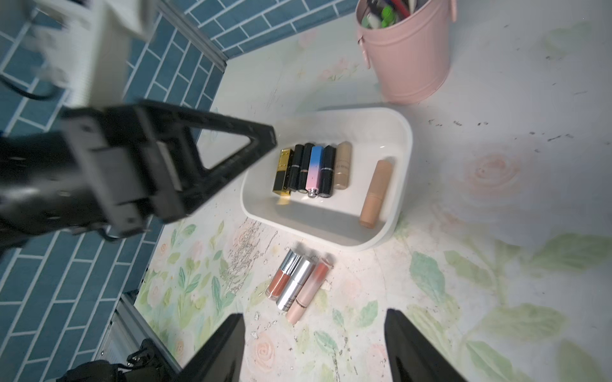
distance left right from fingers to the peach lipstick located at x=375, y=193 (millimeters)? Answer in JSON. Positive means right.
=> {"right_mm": 85}
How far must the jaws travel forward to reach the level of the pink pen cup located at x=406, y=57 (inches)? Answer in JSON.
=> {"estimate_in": 9.0}
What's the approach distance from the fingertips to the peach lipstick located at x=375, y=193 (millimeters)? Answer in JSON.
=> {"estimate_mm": 193}
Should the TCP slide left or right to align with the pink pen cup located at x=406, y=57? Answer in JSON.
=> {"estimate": "right"}
